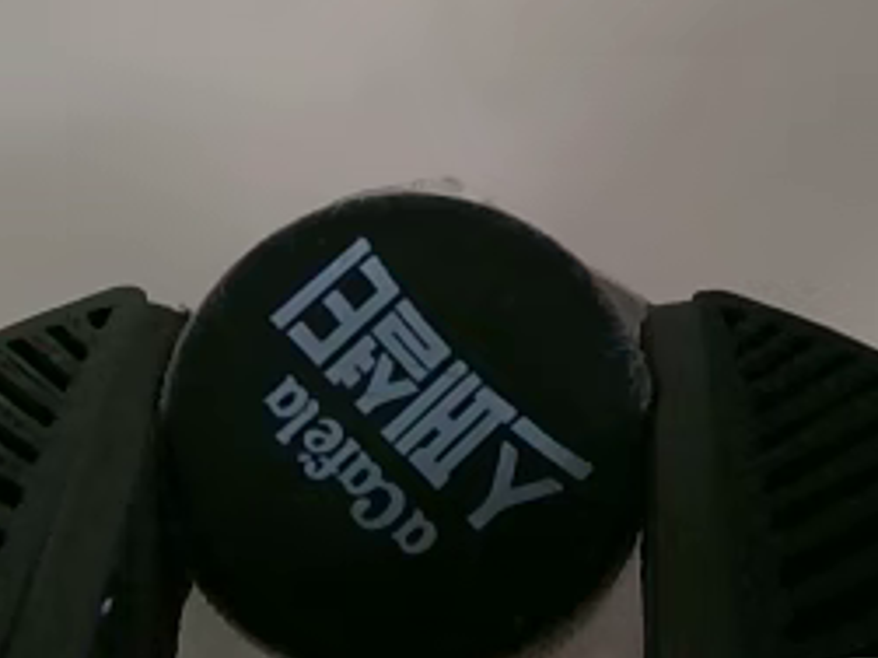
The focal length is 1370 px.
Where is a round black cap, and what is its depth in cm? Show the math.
Pixel: (411, 383)
Opposite edges: (169, 441), (641, 441)
Span in the image = 641 - 169 = 472 px
Actual span ~ 3.8 cm
Distance from the camera = focal length * actual span / span in the image = 1370 * 3.8 / 472 = 11.0 cm
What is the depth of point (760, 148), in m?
0.30
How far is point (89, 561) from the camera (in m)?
0.09
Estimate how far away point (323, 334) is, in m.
0.11
